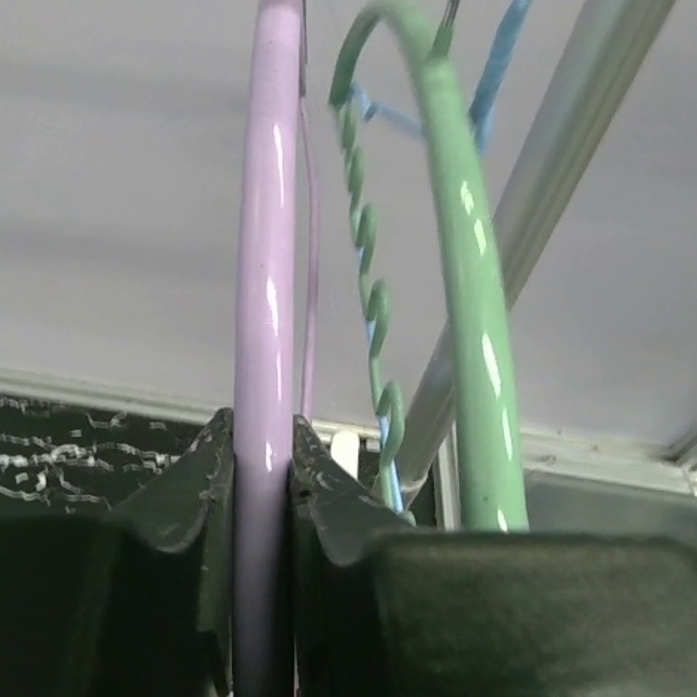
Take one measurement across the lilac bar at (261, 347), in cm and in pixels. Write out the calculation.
Physical size ≈ 1.1 cm
Opposite edges: (237, 347), (292, 348)
Size in the image = √((292 - 237)² + (348 - 347)²) = 55 px
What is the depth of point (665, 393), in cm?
61.4
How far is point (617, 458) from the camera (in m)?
0.664
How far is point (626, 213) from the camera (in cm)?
46.5
